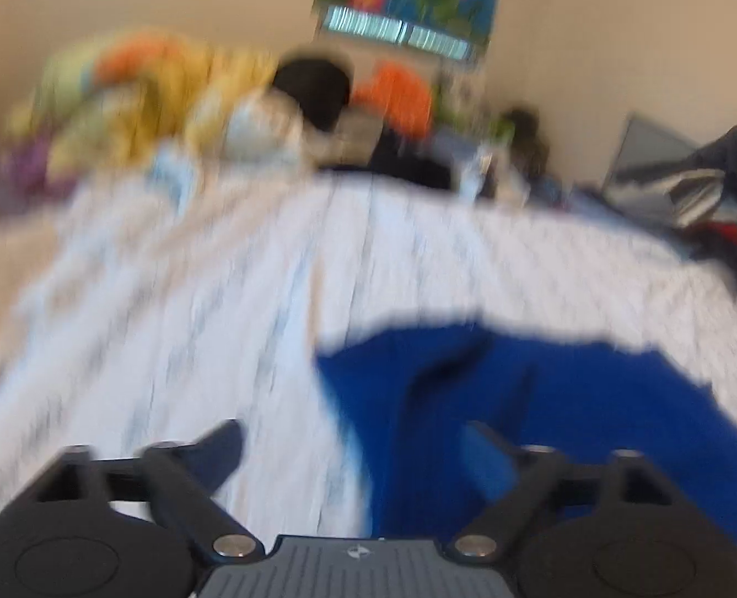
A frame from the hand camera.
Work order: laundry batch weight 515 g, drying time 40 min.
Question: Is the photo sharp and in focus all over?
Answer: No, much of the photo is blurry.

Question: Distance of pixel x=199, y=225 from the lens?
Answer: 463 mm

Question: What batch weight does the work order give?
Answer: The work order gives a batch weight of 515 g.

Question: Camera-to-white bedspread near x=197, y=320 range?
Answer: 334 mm

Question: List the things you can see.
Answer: Gripper, blue cloth, pale patterned bed cover, pile of colourful fabric, wall

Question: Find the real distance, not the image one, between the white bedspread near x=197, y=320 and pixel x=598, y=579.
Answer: 344 mm

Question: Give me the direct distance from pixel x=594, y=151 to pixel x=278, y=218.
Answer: 2624 mm

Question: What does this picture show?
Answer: A blurry view past a dark gripper of a blue cloth item on a pale patterned bed cover, with colourful fabric and other items piled up behind it.

